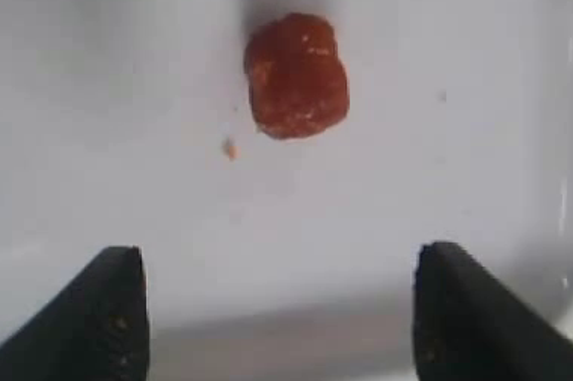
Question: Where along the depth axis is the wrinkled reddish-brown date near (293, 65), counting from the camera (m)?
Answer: 0.139 meters

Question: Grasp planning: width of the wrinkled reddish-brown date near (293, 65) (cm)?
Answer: 1.8 centimeters

